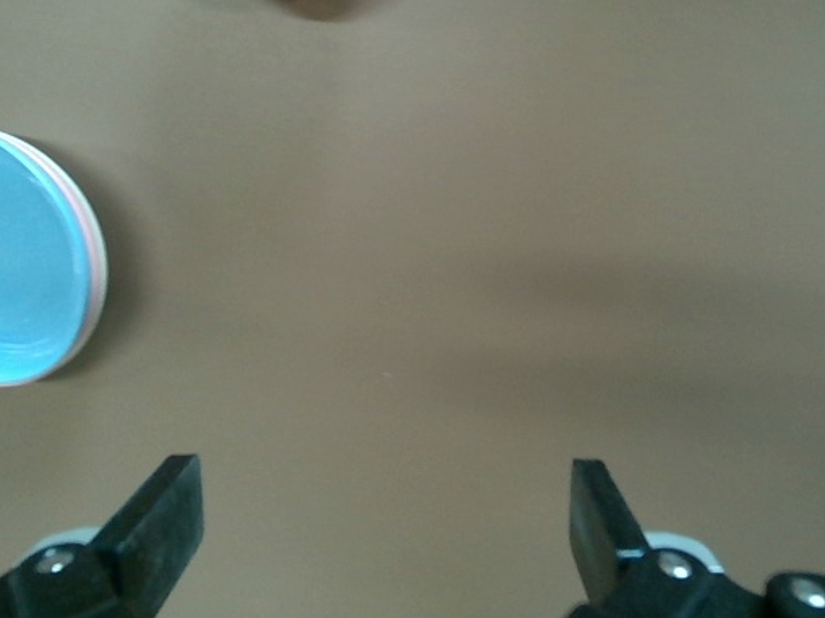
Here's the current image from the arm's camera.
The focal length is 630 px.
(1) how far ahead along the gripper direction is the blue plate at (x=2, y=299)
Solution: 0.31 meters.
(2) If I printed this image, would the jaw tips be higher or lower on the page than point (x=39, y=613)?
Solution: Higher.
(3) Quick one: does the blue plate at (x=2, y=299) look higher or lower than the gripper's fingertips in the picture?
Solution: Higher.
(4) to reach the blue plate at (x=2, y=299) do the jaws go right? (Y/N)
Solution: N.
